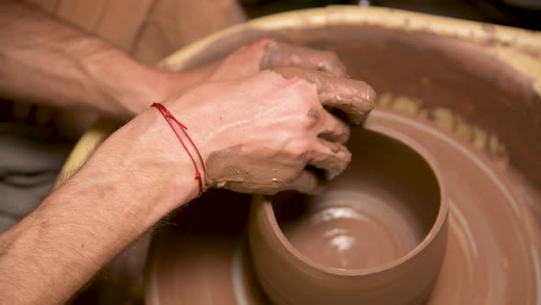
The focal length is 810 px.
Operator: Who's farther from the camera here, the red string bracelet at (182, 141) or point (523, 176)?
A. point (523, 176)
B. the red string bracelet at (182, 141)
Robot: A. point (523, 176)
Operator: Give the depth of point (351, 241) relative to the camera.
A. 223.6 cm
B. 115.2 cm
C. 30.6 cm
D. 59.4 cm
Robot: D. 59.4 cm
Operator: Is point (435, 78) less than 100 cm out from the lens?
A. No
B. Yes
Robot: B. Yes
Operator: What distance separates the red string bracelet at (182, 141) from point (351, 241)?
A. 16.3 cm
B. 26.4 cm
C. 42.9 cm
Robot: A. 16.3 cm
